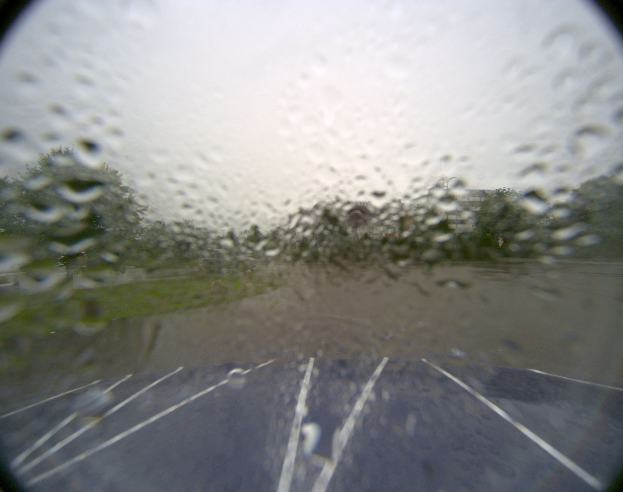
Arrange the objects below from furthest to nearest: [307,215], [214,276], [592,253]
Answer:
1. [307,215]
2. [592,253]
3. [214,276]

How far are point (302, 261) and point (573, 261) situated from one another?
2903cm

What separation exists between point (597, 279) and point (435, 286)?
28.9 ft

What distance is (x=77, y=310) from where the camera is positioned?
18.9ft

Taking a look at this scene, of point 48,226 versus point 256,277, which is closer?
point 48,226

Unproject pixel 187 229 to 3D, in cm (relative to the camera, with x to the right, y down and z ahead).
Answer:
(-1824, -272, 3191)

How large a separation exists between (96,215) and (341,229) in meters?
24.9

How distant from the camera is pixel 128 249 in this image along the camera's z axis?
8702 millimetres

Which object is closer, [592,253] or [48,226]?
[48,226]

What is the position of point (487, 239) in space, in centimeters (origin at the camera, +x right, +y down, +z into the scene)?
(1826, -95, 2293)

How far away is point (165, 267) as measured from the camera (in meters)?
27.3

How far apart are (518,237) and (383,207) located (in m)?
27.6

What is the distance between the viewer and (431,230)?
25.7 meters

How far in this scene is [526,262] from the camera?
25211 mm

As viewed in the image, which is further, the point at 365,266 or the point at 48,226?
the point at 365,266

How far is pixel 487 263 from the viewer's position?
2295 cm

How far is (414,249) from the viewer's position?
957 inches

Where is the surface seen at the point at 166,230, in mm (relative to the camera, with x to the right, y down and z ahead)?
(-23389, -2875, 34903)

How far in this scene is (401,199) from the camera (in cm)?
5311

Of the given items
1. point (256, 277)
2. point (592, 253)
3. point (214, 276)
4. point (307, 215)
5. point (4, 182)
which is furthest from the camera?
point (307, 215)

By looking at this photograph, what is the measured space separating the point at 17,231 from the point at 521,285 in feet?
60.1

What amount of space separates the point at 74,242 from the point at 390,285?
12459 mm

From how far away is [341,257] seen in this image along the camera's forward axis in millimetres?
25890
